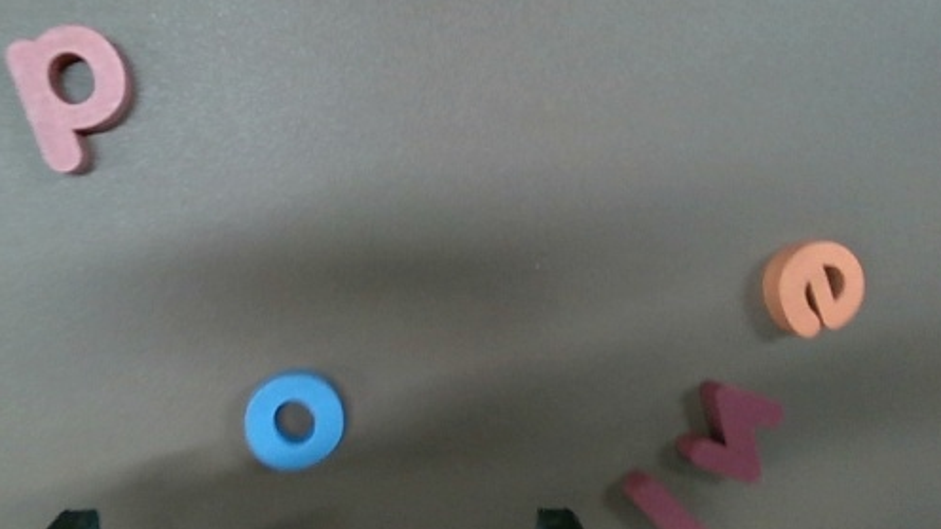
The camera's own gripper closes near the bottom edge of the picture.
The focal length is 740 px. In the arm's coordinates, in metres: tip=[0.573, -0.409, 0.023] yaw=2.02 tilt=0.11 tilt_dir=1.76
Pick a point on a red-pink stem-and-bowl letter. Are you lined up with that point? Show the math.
Red-pink stem-and-bowl letter: pixel (71, 97)
Going straight down, the gripper lands at: (314, 470)
Offset right in the picture ~ -0.056 m
Offset up in the picture ~ 0.098 m
Picture right, in the arm's axes = (cos(yaw), sin(yaw)) = (cos(2.02), sin(2.02)) = (-0.434, 0.901)
Picture up, in the arm's axes = (-sin(yaw), cos(yaw)) = (-0.901, -0.434)
Move = offset right * picture right + offset up * picture up = -0.056 * (-0.434, 0.901) + 0.098 * (-0.901, -0.434) = (-0.064, -0.093) m
New position = tip + move = (0.573, -0.409) + (-0.064, -0.093) = (0.509, -0.502) m
Length of the move = sqrt((-0.064)**2 + (-0.093)**2) = 0.113 m
Lined up (within 0.02 m)? 0.113 >= 0.02, so no
